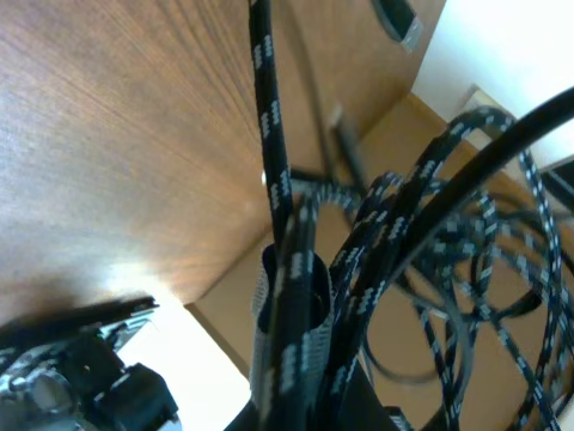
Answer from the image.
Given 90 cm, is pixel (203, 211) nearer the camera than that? yes
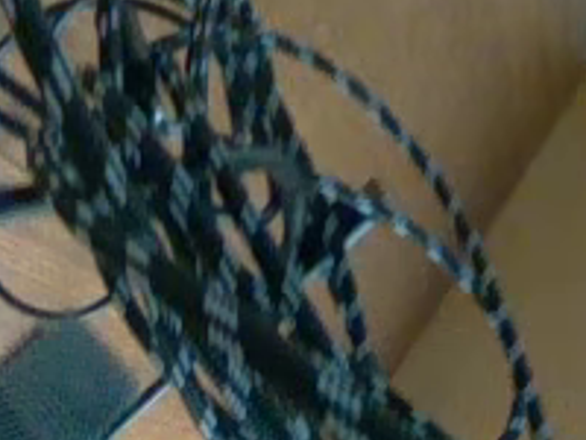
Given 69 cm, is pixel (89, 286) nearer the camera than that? yes
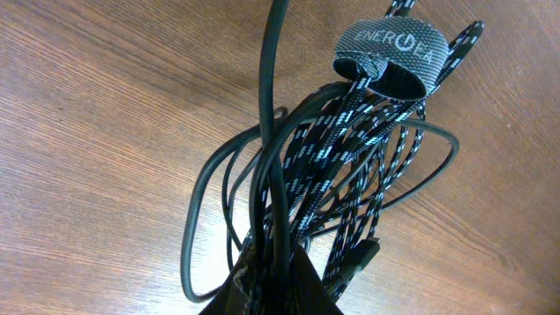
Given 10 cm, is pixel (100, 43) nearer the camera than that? no
